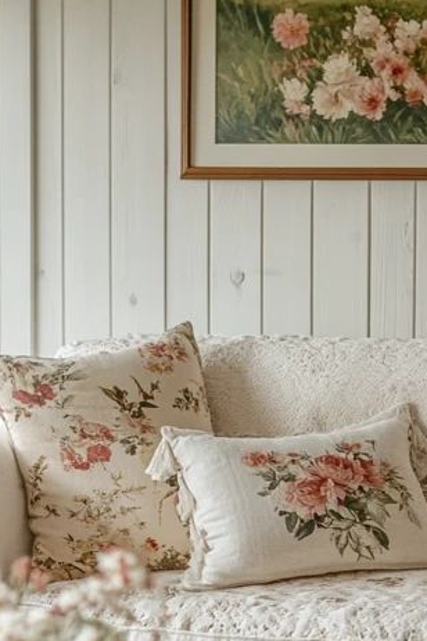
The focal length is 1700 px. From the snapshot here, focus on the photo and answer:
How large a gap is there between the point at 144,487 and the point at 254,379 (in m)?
0.44

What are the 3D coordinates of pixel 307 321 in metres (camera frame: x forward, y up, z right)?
(3.98, 0.00, 0.22)

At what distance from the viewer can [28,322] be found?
13.5ft

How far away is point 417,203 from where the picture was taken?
3.92 m

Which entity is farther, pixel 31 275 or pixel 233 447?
pixel 31 275

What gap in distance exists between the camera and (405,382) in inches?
142

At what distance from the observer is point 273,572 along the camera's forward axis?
10.3 feet

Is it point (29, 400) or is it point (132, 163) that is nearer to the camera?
point (29, 400)

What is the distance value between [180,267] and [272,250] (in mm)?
223

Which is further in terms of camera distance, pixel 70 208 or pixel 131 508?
pixel 70 208

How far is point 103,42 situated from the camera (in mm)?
4057

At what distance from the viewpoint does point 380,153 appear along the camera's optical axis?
3.91 meters

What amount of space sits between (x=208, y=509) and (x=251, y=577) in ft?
0.55

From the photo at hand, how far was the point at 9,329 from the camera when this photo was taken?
13.5 feet

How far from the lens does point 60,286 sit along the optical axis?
410 cm

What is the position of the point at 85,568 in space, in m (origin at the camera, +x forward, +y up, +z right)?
(3.29, -0.48, -0.25)

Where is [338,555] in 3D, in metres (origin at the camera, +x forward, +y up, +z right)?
(3.19, -0.44, 0.24)

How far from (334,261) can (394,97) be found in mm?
397

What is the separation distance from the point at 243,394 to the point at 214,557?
1.93 ft

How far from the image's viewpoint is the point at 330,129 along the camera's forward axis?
3933 mm

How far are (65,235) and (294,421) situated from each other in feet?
2.75
